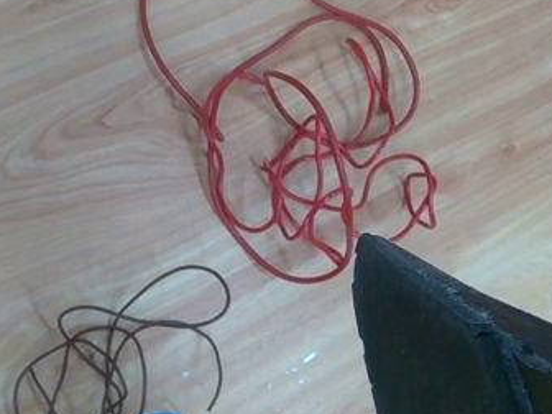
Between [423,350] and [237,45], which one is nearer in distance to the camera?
[423,350]

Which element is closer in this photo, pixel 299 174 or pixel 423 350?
pixel 423 350

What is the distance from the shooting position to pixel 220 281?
1.251ft

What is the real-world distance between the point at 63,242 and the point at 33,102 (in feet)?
0.238

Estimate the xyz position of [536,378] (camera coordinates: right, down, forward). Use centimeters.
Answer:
(2.9, 1.9, 8.8)

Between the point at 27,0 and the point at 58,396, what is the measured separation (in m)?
0.201

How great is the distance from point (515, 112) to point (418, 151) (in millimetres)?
72

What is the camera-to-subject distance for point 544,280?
0.462 meters

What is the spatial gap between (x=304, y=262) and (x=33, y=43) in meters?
0.187

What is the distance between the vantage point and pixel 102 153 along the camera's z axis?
1.174 ft

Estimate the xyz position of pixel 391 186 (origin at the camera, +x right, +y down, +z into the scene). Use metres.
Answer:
(0.063, -0.012, 0.423)

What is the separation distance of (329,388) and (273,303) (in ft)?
0.187

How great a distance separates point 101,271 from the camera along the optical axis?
0.356 metres

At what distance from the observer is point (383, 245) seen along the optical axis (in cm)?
14.2

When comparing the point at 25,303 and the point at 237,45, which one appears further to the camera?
the point at 237,45

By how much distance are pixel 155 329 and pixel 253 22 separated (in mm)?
175

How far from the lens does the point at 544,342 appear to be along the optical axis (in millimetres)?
99

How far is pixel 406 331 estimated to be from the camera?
12.7cm

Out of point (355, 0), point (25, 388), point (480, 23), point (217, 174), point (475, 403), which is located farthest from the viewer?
point (480, 23)

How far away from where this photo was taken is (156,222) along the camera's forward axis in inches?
14.51

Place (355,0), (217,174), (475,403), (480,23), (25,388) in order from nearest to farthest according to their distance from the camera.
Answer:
(475,403) → (25,388) → (217,174) → (355,0) → (480,23)

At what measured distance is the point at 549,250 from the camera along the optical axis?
0.464m

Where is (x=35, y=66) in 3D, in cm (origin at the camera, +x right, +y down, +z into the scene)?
(-12.3, -7.2, 34.5)
